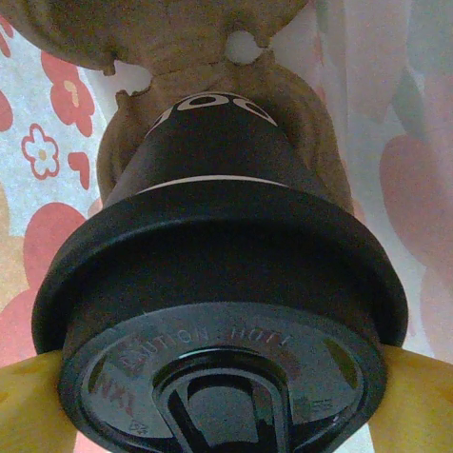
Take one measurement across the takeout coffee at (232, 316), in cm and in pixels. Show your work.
True size ≈ 7.6 cm
Edge pixels: (97, 214), (368, 419)
Size in pixels = sqrt((368 - 97)^2 + (419 - 214)^2) = 340 px
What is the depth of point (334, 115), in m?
0.193
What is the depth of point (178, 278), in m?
0.064
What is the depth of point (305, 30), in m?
0.167
